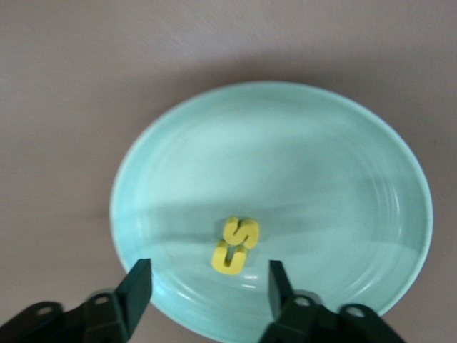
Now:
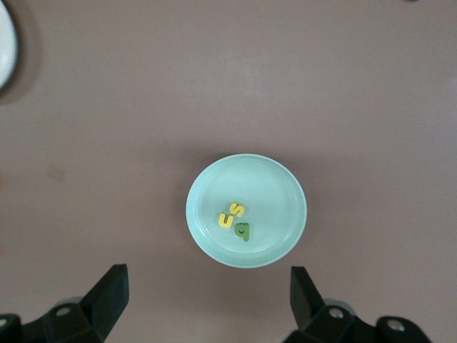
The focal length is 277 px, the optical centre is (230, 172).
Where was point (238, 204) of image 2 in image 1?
[241, 222]
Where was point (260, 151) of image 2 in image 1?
[262, 73]
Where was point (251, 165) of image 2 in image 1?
[247, 120]
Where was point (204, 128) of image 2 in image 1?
[97, 57]
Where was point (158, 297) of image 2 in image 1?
out of view
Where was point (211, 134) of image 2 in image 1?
[120, 68]
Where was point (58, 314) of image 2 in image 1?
on the gripper
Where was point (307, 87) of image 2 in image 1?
out of view
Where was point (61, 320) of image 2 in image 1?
on the gripper
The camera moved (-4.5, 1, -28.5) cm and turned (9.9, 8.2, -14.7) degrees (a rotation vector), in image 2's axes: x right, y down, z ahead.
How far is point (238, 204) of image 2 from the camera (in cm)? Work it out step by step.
In image 1: (241, 222)
Lens distortion: small
Without the rotation = (241, 222) rotated by (-9.9, -8.2, 14.7) degrees = (181, 270)
Shift in y = 270 − 204 = 66 px
Pixels from centre = 270 − 172 = 98 px
Depth = (focal length × move down − pixels from centre × move ahead) ÷ shift = (277 × 1 − 98 × (-28.5)) ÷ 66 = (277 − (-2793)) ÷ 66 = 3070 ÷ 66 = 46.5 cm
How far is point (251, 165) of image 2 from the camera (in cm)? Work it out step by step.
In image 1: (247, 120)
Lens distortion: small
Without the rotation = (247, 120) rotated by (-9.9, -8.2, 14.7) degrees = (214, 169)
Shift in x = 214 − 251 = -37 px
Pixels from centre = 214 − 230 = -16 px
Depth = (focal length × move right − pixels from centre × move ahead) ÷ shift = (277 × (-4.5) − (-16) × (-28.5)) ÷ (-37) = (-1246.5 − 456) ÷ (-37) = -1702.5 ÷ (-37) = 46.0 cm
